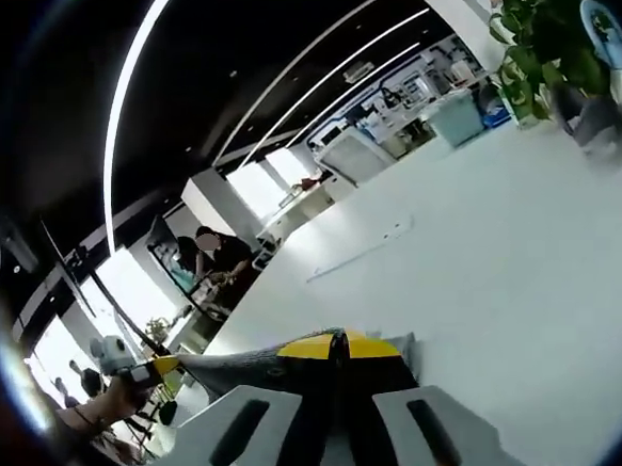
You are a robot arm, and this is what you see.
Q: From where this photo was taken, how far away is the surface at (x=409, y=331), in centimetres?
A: The depth is 21.1 cm.
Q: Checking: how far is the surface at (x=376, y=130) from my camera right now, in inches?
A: Approximately 110.4 in.
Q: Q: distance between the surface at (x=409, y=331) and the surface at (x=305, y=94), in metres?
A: Roughly 5.379 m in a straight line.
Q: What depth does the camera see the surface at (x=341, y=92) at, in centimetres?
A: It's roughly 532.6 cm from the lens.
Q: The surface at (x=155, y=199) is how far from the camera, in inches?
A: Its depth is about 142.7 in.
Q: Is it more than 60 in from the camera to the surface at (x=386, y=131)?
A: Yes.
